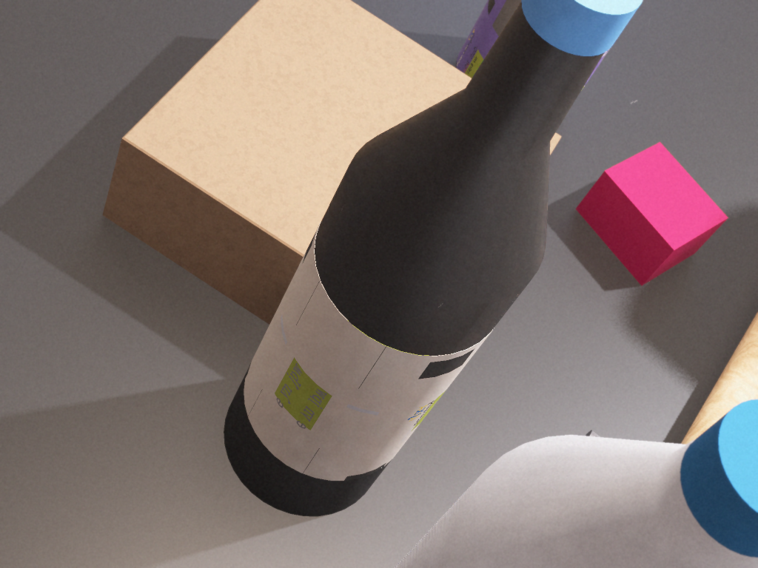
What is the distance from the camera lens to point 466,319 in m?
0.431

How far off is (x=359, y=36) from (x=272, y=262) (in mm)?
145

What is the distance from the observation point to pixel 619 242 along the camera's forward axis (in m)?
0.710

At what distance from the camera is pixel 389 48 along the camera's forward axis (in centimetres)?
65.7

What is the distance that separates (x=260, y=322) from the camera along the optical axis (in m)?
0.615

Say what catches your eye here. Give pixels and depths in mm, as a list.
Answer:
- block (650, 213): 690 mm

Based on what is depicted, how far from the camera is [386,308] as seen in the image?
16.95 inches

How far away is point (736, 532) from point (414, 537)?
0.328 metres

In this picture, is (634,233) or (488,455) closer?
(488,455)

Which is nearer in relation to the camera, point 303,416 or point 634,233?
point 303,416

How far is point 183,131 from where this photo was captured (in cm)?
58.3

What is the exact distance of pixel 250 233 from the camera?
57.3cm

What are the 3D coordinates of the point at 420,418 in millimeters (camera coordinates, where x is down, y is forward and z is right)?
(54, 508, 17)

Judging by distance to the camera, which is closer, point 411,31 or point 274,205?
point 274,205

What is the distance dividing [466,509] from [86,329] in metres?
0.306

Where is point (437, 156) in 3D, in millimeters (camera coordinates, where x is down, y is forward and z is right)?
(-41, 400, 19)

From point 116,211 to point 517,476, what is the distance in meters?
0.343

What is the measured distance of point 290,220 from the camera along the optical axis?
1.885ft
